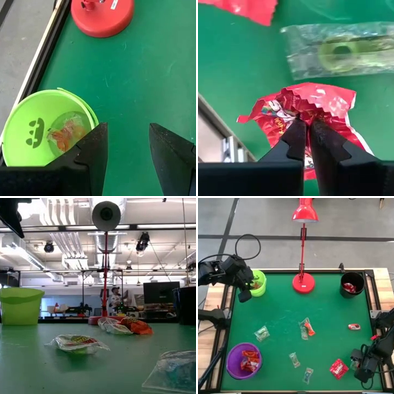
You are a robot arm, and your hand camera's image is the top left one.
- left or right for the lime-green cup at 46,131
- Left
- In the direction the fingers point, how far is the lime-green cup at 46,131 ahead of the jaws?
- Around 0.224 m
